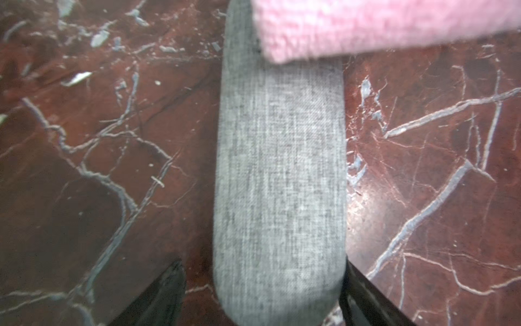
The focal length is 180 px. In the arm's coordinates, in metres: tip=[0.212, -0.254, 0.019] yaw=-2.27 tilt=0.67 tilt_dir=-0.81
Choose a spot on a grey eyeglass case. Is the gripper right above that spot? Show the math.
Grey eyeglass case: at (278, 183)
Where the gripper would land: (260, 265)
Gap right in the picture: about 0.006 m
Gap up in the picture: about 0.038 m
Picture right, in the arm's axes = (cos(yaw), sin(yaw)) = (cos(-2.27), sin(-2.27)) = (-0.644, -0.765)
Picture up, in the arm's axes = (-sin(yaw), cos(yaw)) = (0.765, -0.644)
Move = gap right * picture right + gap up * picture up = 0.006 * (-0.644, -0.765) + 0.038 * (0.765, -0.644) = (0.025, -0.029) m
Target = tip + move = (0.212, -0.254) + (0.025, -0.029) = (0.237, -0.283) m
Length of the move = sqrt(0.025^2 + (-0.029)^2) = 0.038 m
Lined up (within 0.02 m)? 0.038 >= 0.02, so no
